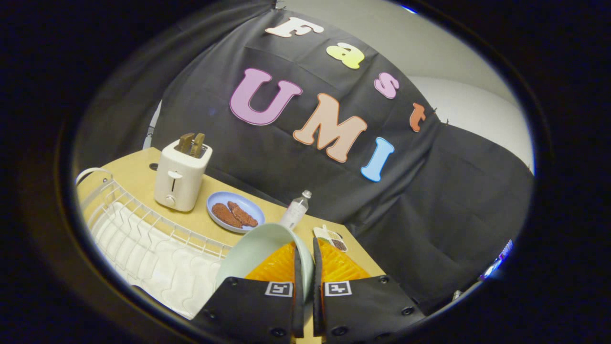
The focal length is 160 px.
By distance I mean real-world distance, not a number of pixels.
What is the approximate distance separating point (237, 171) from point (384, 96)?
1129 mm

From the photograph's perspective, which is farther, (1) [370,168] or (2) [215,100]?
(1) [370,168]

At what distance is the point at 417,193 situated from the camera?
1058mm

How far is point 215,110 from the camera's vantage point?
63.0cm

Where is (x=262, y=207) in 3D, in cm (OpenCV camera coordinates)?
(-20.2, 14.6, 65.8)

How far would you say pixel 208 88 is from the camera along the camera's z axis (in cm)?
56.6

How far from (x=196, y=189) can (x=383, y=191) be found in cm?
106.9

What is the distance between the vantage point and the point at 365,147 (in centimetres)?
93.0

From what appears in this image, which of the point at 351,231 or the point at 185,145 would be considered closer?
the point at 185,145

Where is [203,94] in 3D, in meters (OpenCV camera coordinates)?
(-0.560, -0.509, 0.571)

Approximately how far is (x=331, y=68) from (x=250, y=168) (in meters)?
0.85

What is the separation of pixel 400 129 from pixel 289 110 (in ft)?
2.77

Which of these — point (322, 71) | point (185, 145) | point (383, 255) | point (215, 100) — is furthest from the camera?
point (383, 255)

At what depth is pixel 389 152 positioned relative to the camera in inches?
39.21

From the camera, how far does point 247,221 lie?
0.48 meters

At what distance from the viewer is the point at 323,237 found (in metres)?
0.63

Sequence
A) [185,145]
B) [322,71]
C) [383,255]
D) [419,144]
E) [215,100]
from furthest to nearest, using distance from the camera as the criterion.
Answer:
[419,144], [383,255], [322,71], [215,100], [185,145]

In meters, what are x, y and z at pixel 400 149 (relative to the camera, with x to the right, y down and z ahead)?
(0.707, -0.254, 1.035)

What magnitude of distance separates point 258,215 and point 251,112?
1.866 ft

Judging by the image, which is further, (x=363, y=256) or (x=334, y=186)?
(x=334, y=186)

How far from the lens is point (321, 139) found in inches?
32.72

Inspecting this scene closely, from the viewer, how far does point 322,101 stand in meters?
0.77

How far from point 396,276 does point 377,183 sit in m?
0.85
